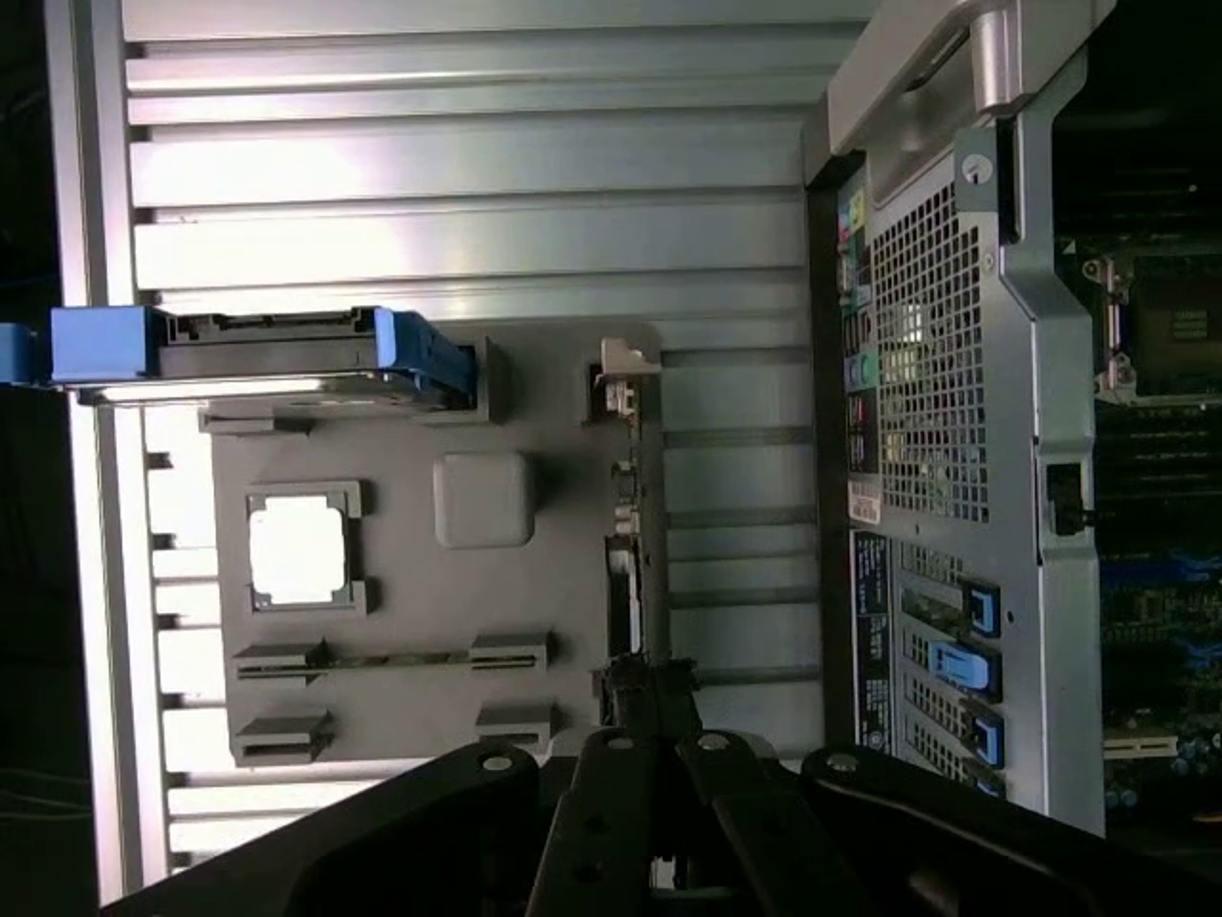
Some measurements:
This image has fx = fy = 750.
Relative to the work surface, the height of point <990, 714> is 14.0 cm.
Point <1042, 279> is 15.4 cm above the work surface.
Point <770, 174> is 0.0 cm above the work surface.
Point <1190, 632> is 1.5 cm above the work surface.
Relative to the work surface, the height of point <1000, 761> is 14.6 cm.
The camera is 37.0 cm above the work surface.
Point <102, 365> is 16.0 cm above the work surface.
